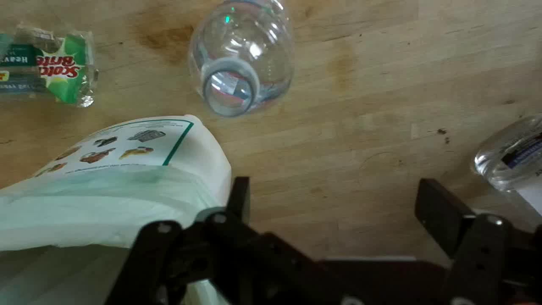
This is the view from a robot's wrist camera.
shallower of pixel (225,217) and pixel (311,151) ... Pixel (225,217).
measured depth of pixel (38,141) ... 388 mm.
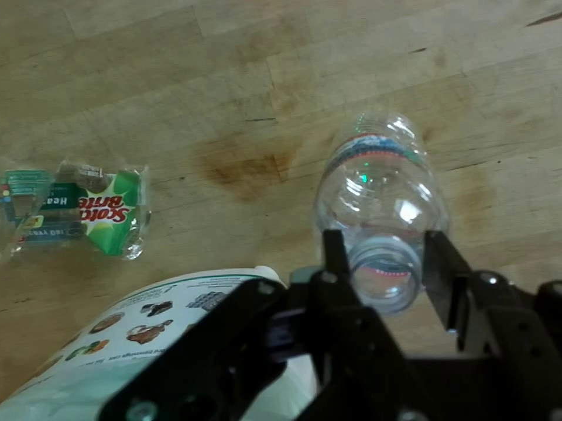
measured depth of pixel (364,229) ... 180 mm.
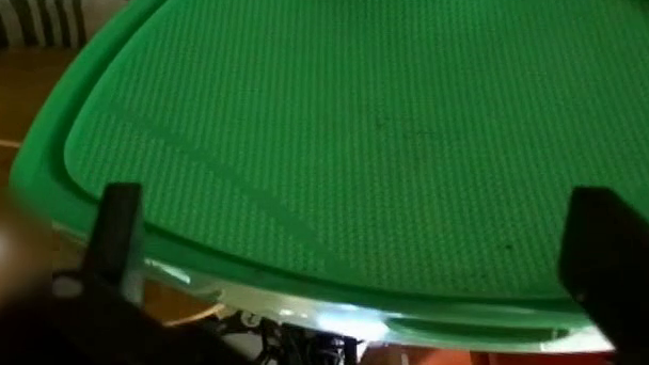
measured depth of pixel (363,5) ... 334 mm.
